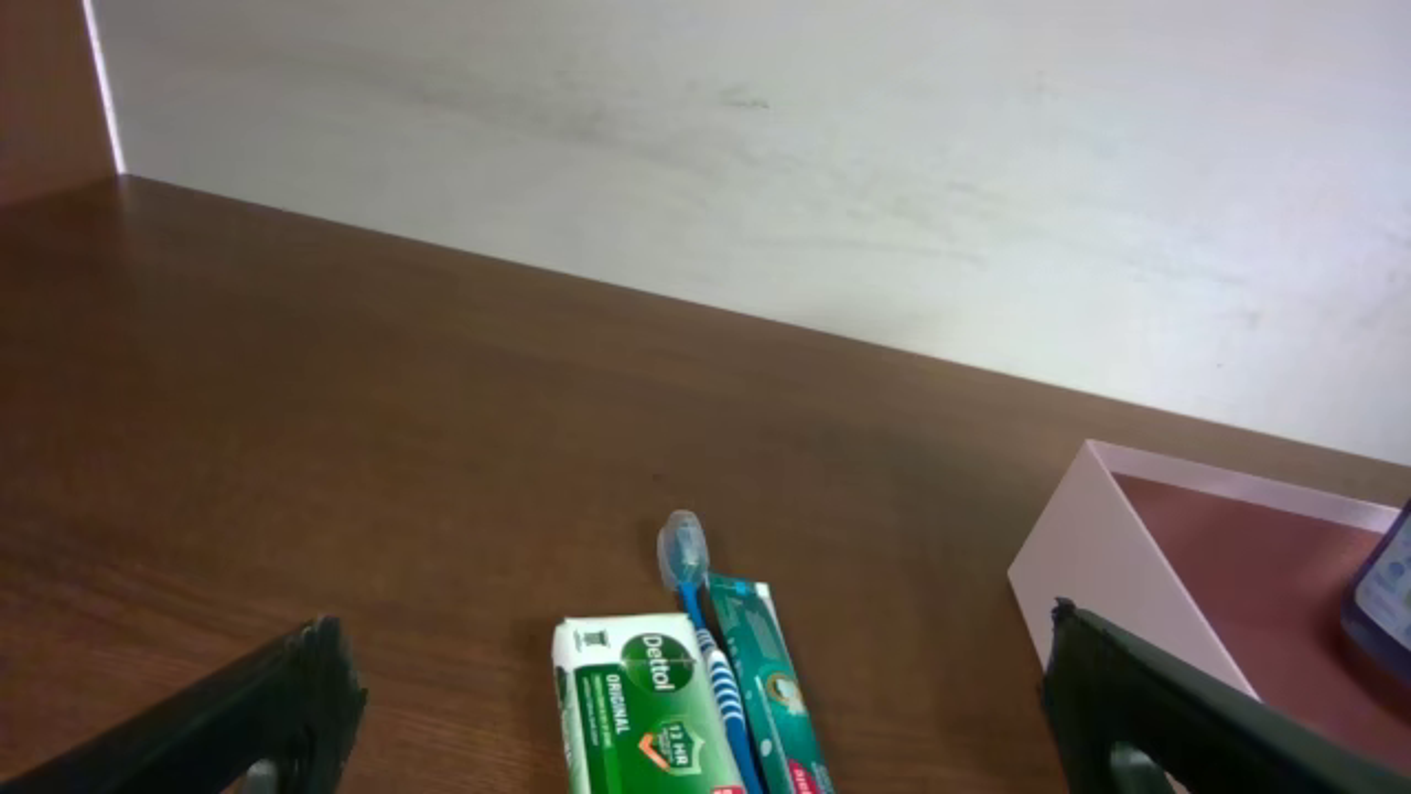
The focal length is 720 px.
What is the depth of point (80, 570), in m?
0.281
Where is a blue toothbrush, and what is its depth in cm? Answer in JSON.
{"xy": [684, 554], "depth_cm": 33.0}
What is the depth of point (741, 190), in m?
0.578
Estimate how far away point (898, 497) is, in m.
0.441
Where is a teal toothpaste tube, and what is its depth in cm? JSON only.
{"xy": [781, 726], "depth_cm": 26.4}
